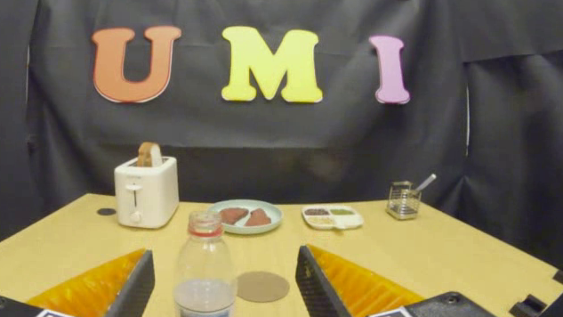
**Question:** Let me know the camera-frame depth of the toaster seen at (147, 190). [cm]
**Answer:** 60.4 cm

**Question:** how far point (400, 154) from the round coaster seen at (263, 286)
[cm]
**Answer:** 85.6 cm

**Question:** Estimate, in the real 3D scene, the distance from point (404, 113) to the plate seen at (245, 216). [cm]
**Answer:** 76.5 cm

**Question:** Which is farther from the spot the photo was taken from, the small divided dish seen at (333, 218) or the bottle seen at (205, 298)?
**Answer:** The small divided dish

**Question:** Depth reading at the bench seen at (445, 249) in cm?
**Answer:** 57.3 cm

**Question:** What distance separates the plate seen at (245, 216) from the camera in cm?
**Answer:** 72.2 cm

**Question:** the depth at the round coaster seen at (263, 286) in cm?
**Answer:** 42.5 cm

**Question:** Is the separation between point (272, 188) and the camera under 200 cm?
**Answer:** Yes

